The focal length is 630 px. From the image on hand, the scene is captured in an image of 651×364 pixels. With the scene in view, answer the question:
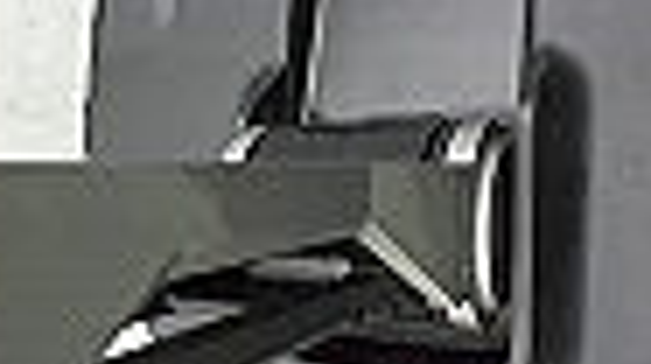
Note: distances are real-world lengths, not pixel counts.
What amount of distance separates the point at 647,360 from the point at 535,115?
0.158 m

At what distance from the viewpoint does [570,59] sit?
388 millimetres

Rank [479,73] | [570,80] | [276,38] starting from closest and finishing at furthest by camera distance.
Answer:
[570,80], [479,73], [276,38]

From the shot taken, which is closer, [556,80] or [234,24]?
[556,80]

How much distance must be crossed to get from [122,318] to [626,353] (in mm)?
308

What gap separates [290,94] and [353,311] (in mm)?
281

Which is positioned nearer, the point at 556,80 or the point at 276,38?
the point at 556,80

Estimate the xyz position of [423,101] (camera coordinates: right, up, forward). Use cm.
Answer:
(7.5, 6.1, 48.0)

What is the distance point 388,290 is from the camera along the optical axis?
0.294m

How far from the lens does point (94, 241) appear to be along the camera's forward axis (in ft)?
0.469

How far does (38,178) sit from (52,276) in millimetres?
20

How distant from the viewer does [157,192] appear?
159 mm

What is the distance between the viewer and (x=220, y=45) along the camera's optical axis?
1.811 feet

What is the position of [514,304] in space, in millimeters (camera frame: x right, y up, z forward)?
(110, -72, 361)

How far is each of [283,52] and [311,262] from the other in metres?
0.251

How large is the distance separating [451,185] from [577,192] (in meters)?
0.106

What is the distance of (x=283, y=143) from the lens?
403 millimetres

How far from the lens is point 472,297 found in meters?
0.333

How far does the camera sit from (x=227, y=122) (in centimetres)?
53.7

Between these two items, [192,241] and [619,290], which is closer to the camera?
[192,241]

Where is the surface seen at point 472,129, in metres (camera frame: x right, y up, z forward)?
(0.082, 0.029, 0.348)

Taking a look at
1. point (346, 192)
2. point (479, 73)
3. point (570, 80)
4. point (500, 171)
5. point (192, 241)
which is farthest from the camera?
point (479, 73)

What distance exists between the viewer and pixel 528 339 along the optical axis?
1.177ft
